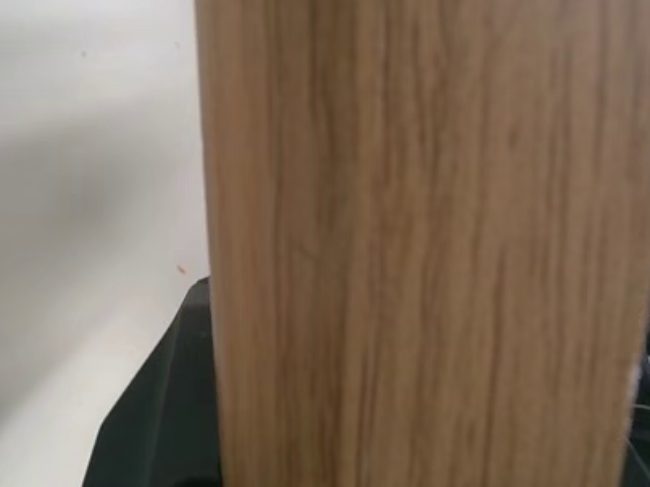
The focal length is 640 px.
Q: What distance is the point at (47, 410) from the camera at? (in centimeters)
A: Its depth is about 21.9 cm.
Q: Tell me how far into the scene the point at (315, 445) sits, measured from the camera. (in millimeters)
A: 56 mm.
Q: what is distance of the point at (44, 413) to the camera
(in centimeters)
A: Estimated at 21.8 cm.
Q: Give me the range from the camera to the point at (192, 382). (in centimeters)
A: Approximately 7.0 cm.
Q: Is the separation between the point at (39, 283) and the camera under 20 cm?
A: No
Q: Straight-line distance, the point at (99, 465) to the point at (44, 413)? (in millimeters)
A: Estimated: 178 mm.
